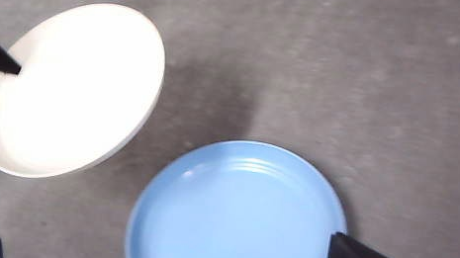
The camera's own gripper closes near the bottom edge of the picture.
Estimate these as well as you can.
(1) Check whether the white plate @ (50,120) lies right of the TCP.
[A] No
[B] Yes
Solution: A
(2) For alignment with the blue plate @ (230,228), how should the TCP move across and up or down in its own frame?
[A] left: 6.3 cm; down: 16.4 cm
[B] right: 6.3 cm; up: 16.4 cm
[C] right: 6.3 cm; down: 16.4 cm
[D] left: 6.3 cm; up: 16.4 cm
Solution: C
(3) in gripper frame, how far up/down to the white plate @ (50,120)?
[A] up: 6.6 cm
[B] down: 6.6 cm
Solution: B
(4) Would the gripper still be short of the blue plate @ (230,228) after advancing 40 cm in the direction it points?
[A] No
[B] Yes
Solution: A
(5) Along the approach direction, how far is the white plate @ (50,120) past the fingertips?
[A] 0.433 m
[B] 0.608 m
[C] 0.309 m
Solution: C
